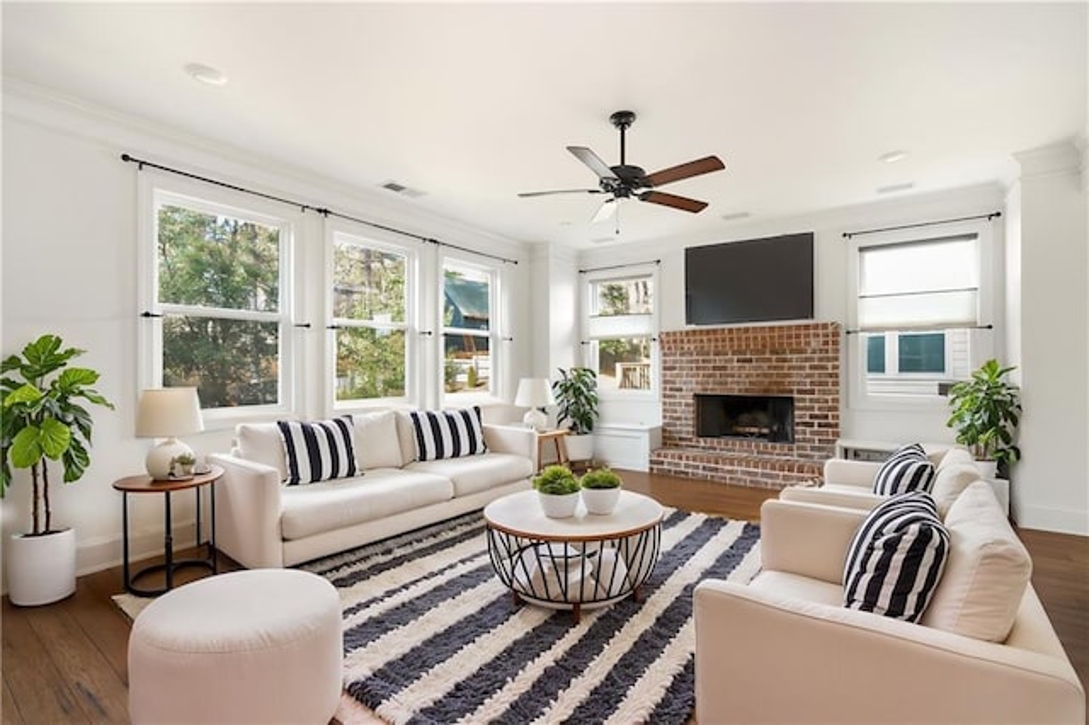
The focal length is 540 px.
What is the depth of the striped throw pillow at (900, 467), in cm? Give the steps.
Endpoints: (876, 473), (935, 473)
True size ≈ 27.9 cm
Size in pixels = 935 − 876 = 59 px
Depth = focal length × true size / size in pixels = 540 × 27.9 / 59 = 255.4 cm
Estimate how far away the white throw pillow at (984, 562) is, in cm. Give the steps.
Endpoints: (986, 481), (954, 634)
True size ≈ 37.2 cm
Size in pixels = √((986 − 954)² + (634 − 481)²) = 156 px
Depth = focal length × true size / size in pixels = 540 × 37.2 / 156 = 128.8 cm
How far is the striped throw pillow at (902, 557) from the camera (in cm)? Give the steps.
Endpoints: (912, 491), (912, 623)
True size ≈ 36.1 cm
Size in pixels = 623 − 491 = 132 px
Depth = focal length × true size / size in pixels = 540 × 36.1 / 132 = 147.7 cm
